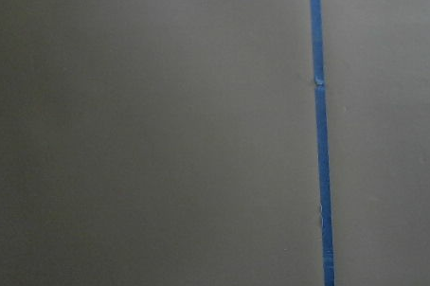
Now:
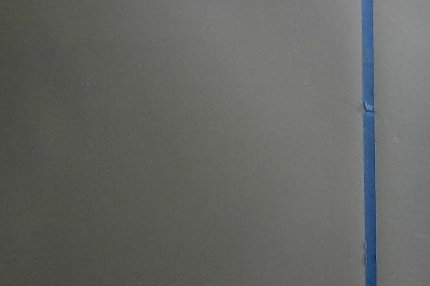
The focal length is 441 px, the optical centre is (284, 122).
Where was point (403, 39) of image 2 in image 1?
[348, 19]
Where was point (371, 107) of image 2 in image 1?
[322, 82]
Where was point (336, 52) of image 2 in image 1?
[288, 33]
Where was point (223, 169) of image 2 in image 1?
[189, 143]
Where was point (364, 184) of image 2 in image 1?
[318, 152]
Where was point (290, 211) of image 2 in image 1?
[251, 180]
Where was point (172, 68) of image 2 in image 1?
[140, 53]
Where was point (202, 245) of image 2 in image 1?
[171, 214]
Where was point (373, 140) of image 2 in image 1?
[325, 112]
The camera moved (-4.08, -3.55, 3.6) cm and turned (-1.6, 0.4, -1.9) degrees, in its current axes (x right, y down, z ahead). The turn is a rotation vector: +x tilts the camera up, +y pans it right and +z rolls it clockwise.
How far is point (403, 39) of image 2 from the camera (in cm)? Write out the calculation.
In image 1: (348, 19)
Lens distortion: small
Corrected for the turn = (348, 19) rotated by (1.6, -0.4, 1.9) degrees = (349, 8)
Parallax in x = 349 - 403 = -54 px
Pixels from centre = 349 - 284 = 65 px
Depth = (focal length · move right - pixels from centre · move ahead) / parallax = (441 · (-4.08) - 65 · 3.6) / (-54) = (-1799.28 - 234) / (-54) = -2033.28 / (-54) = 37.7 cm
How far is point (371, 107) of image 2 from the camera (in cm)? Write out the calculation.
In image 1: (322, 82)
Lens distortion: small
Corrected for the turn = (322, 82) rotated by (1.6, -0.4, 1.9) degrees = (321, 71)
Parallax in x = 321 - 371 = -50 px
Pixels from centre = 321 - 284 = 37 px
Depth = (focal length · move right - pixels from centre · move ahead) / parallax = (441 · (-4.08) - 37 · 3.6) / (-50) = (-1799.28 - 133.2) / (-50) = -1932.48 / (-50) = 38.6 cm
